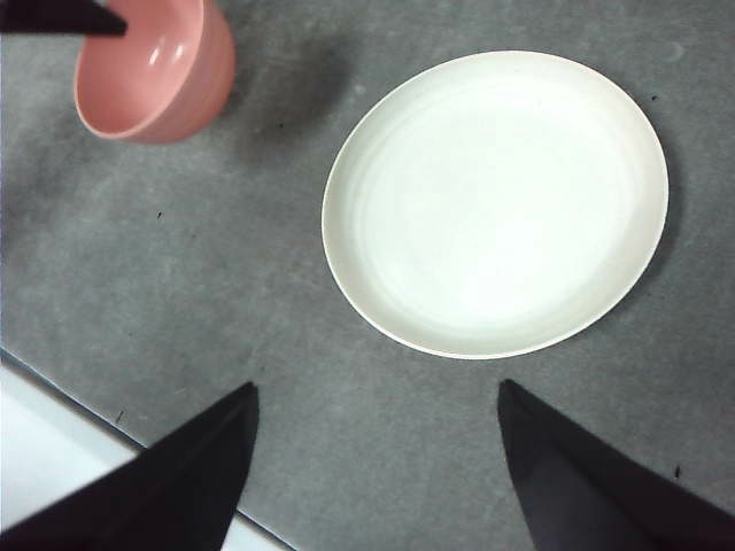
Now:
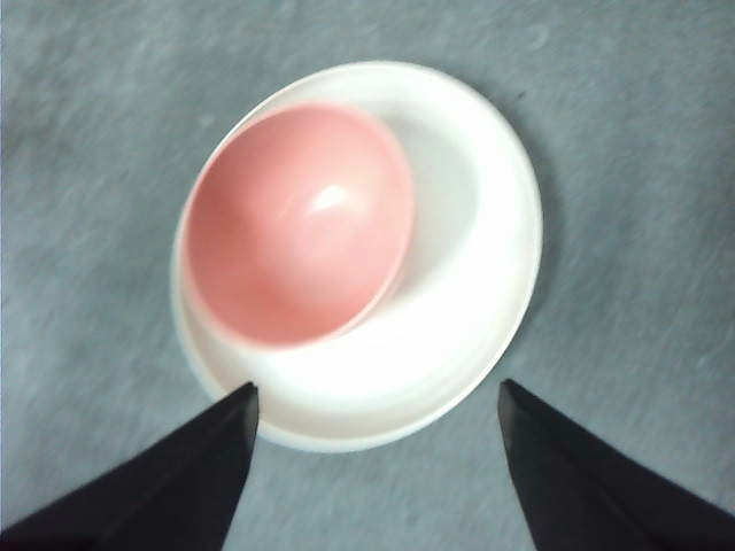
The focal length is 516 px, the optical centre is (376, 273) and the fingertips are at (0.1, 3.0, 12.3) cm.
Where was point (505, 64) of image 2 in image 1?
[642, 71]
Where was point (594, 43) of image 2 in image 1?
[728, 62]
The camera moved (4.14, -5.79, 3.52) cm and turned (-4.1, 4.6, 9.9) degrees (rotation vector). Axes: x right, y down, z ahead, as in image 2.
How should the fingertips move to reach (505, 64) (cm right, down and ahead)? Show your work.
Match in image 1: (642, 71)
Lens distortion: small
Corrected for the turn = (642, 71) rotated by (4.1, -4.6, -9.9) degrees = (558, -5)
Disparity in y = -5 - 64 = -69 px
Pixels from centre = -5 - 273 = -278 px
Depth = (focal length × move down - pixels from centre × move ahead) / disparity = (516 × (-5.79) - (-278) × 3.52) / (-69) = (-2987.64 - (-978.56)) / (-69) = -2009.08 / (-69) = 29.1 cm
Right of the camera = (x - centre x) × depth / focal length = (505 - 376) × 29.1 / 516 = 7.3 cm
Down from the camera = (y - centre y) × depth / focal length = (64 - 273) × 29.1 / 516 = -11.8 cm
Offset = (right, down, depth) - fingertips = (7.3, -11.8, 29.1) - (0.1, 3.0, 12.3) = (7.2, -14.8, 16.8) cm
Would the fingertips close on that exact spot? no
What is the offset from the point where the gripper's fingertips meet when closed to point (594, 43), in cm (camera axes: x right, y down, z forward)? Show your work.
Match in image 1: (728, 62)
Lens distortion: small
Corrected for the turn = (728, 62) rotated by (4.1, -4.6, -9.9) degrees = (638, -25)
Disparity in y = -25 - 43 = -68 px
Pixels from centre = -25 - 273 = -298 px
Depth = (focal length × move down - pixels from centre × move ahead) / disparity = (516 × (-5.79) - (-298) × 3.52) / (-68) = (-2987.64 - (-1048.96)) / (-68) = -1938.68 / (-68) = 28.5 cm
Right of the camera = (x - centre x) × depth / focal length = (594 - 376) × 28.5 / 516 = 12.0 cm
Down from the camera = (y - centre y) × depth / focal length = (43 - 273) × 28.5 / 516 = -12.7 cm
Offset = (right, down, depth) - fingertips = (12.0, -12.7, 28.5) - (0.1, 3.0, 12.3) = (11.9, -15.7, 16.2) cm
Would the fingertips close on that exact spot? no
